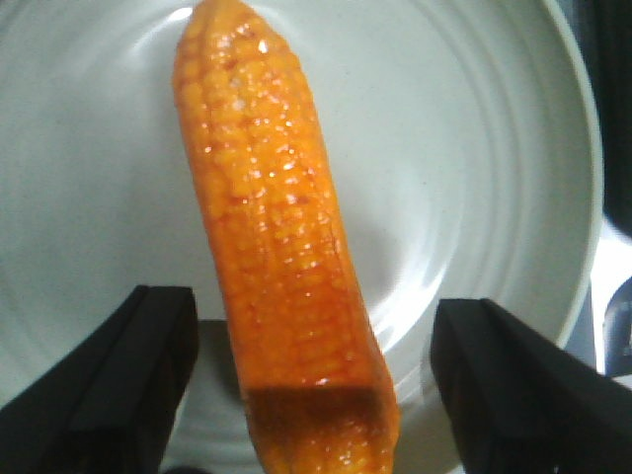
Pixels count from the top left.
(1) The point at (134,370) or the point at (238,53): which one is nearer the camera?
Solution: the point at (134,370)
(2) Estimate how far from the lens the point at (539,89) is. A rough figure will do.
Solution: ~6 inches
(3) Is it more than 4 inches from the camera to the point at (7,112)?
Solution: yes
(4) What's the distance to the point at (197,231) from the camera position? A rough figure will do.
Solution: ~6 inches
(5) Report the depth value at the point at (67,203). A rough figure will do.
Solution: ~6 inches
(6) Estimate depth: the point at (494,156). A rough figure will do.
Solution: ~6 inches
